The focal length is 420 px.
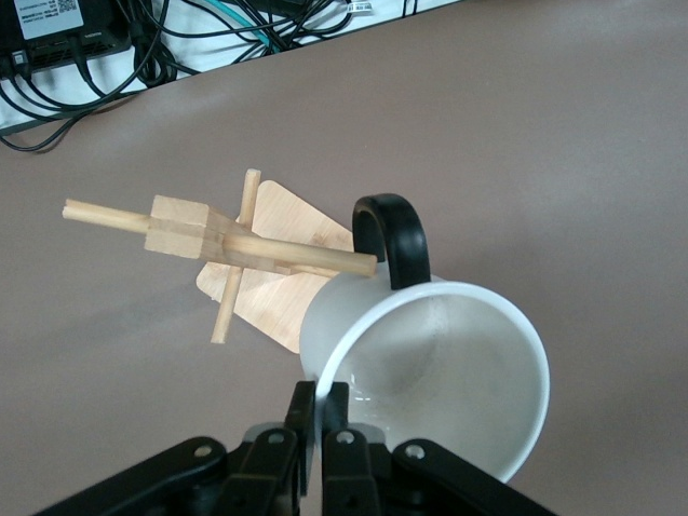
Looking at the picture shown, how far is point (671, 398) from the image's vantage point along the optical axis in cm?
51.7

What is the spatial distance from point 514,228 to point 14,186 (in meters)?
0.635

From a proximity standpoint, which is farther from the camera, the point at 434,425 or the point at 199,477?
the point at 434,425

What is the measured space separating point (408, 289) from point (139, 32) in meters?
0.549

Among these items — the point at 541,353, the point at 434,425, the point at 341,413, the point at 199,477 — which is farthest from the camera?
the point at 434,425

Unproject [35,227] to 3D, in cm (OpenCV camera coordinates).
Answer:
(-38.8, -3.9, 52.4)

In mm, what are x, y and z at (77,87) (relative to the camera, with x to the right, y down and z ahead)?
(-344, -219, 539)

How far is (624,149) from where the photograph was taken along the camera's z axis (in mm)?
536

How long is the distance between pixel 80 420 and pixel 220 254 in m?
0.453

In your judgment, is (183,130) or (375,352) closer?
(375,352)

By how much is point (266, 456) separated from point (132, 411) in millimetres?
488

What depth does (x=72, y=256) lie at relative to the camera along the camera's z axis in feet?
1.713

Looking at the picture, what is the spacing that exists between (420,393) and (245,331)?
336 mm

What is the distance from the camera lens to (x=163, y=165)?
53.0 cm

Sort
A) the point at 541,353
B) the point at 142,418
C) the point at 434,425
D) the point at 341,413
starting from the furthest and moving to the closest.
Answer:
1. the point at 142,418
2. the point at 434,425
3. the point at 541,353
4. the point at 341,413

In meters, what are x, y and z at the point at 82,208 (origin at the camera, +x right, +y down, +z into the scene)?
(-0.124, -0.023, 0.199)

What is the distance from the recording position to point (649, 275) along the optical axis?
52.7 cm

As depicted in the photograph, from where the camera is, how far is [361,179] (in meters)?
0.531

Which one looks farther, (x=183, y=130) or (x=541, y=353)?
(x=183, y=130)

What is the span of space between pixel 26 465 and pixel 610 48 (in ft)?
2.973

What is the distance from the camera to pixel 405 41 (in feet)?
1.780

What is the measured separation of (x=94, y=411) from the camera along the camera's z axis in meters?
0.510

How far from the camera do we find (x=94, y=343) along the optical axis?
0.516 m
